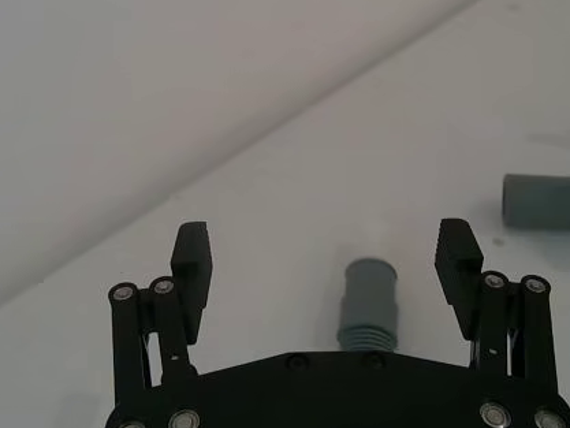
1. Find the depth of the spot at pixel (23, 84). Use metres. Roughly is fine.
About 0.24 m.
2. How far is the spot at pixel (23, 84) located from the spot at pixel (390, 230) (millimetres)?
Close to 187 mm.
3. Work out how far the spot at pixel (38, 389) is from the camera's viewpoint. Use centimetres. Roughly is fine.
Somewhere near 22 cm.
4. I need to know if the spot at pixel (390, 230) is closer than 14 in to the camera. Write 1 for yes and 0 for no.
1
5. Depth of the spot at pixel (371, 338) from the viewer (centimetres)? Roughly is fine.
I'd say 21 cm.
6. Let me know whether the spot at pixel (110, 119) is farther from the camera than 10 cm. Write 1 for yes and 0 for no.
1
